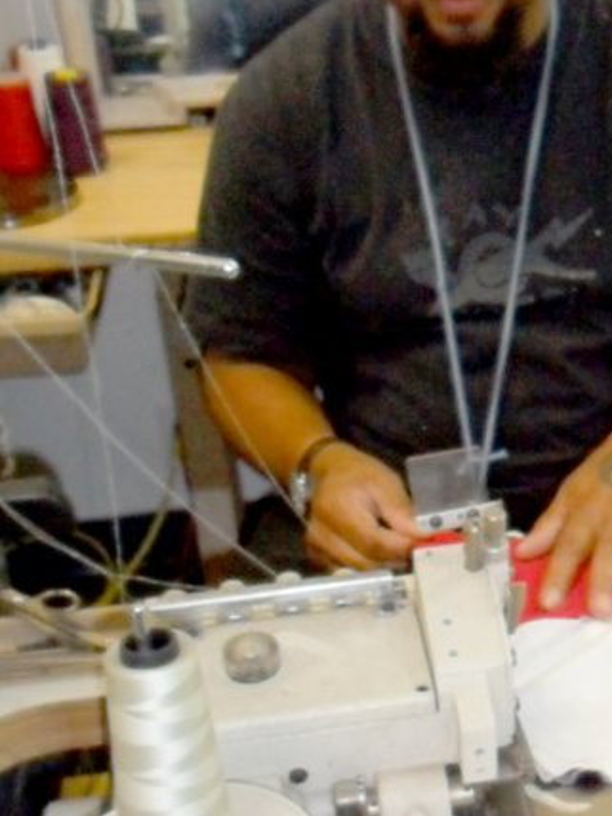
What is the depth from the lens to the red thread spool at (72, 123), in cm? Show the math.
Edges: (62, 68), (85, 177)
Real size across the view ≈ 16.3 cm
Apparent size = √((85 − 62)² + (177 − 68)²) = 111 px
Focal length ≈ 1420 px
Depth = focal length × real size ÷ apparent size = 1420 × 16.3 ÷ 111 = 208.5 cm
